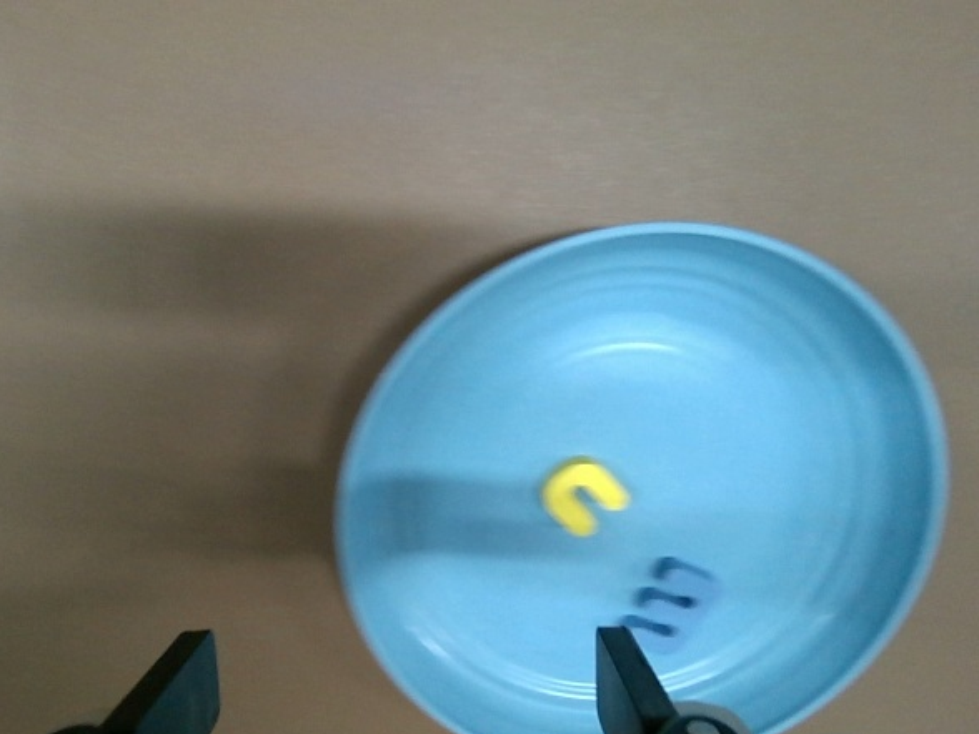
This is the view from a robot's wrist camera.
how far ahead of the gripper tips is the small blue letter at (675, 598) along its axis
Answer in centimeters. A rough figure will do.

7

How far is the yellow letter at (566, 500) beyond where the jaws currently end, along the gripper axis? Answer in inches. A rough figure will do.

2

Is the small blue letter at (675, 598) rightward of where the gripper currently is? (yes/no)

Yes.

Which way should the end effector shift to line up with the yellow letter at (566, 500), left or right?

right

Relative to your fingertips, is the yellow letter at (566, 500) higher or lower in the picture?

Higher.

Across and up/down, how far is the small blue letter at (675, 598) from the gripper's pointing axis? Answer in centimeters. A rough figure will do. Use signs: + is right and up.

(9, -2)

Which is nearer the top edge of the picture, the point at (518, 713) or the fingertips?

The fingertips.

